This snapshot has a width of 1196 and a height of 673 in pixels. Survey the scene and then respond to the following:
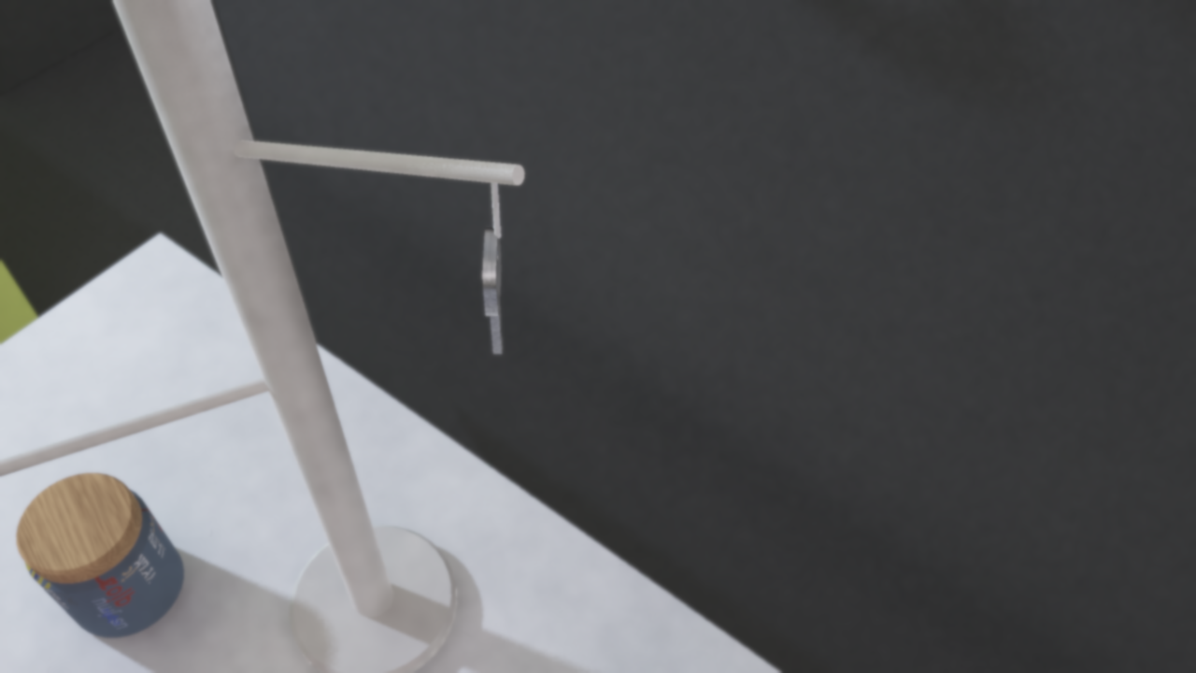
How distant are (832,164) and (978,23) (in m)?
0.11

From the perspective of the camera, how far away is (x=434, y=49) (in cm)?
64.8

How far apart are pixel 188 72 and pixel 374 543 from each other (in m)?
0.34

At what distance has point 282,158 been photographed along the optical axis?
32.1 cm

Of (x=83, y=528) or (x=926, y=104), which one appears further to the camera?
(x=83, y=528)

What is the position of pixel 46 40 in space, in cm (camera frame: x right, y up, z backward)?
(-121.7, 65.2, -224.1)

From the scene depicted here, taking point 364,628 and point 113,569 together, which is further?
point 364,628

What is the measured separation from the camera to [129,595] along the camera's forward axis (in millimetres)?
600

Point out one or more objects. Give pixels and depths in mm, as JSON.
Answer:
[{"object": "jar", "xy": [100, 554], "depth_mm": 569}]

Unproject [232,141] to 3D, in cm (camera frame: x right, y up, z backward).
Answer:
(-11.9, 6.3, -33.0)

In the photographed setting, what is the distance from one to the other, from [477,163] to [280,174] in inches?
27.06

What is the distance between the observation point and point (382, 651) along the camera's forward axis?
0.62 m

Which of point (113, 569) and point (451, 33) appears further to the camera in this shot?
point (451, 33)

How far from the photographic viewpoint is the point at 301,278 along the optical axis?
104.1 centimetres

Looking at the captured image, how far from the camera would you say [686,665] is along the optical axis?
0.64 metres

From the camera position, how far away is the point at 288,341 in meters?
0.41

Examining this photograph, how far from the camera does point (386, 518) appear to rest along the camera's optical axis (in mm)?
692

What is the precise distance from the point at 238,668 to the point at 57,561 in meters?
0.13
